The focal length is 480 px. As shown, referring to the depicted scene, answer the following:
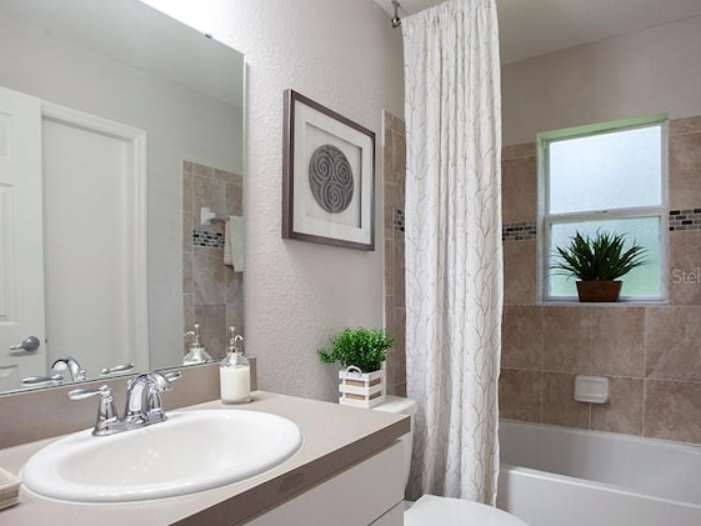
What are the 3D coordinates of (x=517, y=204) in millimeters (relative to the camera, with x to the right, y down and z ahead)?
(1006, -352, 2857)

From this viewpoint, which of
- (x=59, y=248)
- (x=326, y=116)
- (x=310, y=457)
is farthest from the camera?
(x=326, y=116)

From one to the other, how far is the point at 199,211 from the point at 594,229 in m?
2.30

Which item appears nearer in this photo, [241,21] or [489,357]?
[241,21]

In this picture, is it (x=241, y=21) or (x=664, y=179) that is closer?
(x=241, y=21)

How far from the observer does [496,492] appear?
6.33ft

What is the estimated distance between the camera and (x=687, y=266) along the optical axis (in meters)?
2.35

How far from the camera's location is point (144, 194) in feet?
4.04

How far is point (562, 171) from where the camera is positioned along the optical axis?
2857mm

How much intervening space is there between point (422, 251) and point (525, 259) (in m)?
1.05

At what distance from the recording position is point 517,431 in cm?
268

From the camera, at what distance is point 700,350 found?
2.30 meters

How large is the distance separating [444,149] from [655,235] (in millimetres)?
1403

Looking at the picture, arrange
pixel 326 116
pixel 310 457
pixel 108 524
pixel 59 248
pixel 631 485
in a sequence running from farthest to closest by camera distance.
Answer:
pixel 631 485
pixel 326 116
pixel 59 248
pixel 310 457
pixel 108 524

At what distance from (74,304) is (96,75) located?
0.54 m

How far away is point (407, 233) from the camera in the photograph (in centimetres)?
209

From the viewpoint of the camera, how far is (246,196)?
1.55 metres

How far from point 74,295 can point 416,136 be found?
4.99 ft

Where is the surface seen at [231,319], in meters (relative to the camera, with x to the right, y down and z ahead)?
(-0.36, 0.17, 1.46)

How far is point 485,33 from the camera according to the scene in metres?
1.94

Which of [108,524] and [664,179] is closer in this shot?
[108,524]

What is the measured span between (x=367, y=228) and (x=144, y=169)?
1067 mm

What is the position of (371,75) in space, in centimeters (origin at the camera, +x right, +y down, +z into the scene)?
(10, -86, 222)
